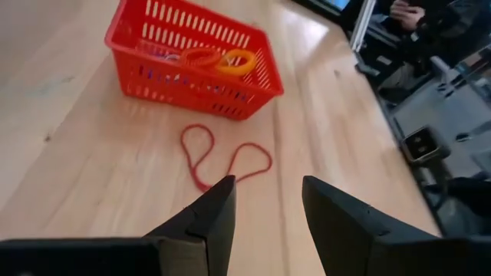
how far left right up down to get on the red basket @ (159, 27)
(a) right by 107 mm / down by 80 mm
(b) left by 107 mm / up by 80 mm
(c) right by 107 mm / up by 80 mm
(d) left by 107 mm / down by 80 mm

(b)

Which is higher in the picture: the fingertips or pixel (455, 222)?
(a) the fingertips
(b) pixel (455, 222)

(a)

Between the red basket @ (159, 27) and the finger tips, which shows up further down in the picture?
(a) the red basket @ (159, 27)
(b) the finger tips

(b)

